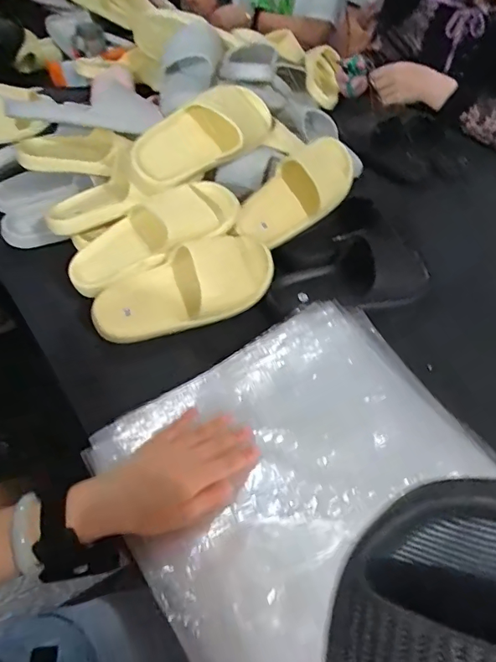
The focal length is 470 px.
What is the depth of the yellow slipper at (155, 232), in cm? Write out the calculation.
Opposite edges: (68, 277), (234, 196)
Physical size parallel to the image plane ≈ 26.0 cm
Size in pixels = √((234 - 68)² + (277 - 196)²) = 185 px
Depth = focal length × physical size / size in pixels = 470 × 26.0 / 185 = 66.1 cm
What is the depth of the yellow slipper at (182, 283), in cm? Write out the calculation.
Opposite edges: (91, 316), (273, 260)
Physical size parallel to the image plane ≈ 26.2 cm
Size in pixels = √((273 - 91)² + (316 - 260)²) = 190 px
Depth = focal length × physical size / size in pixels = 470 × 26.2 / 190 = 64.8 cm
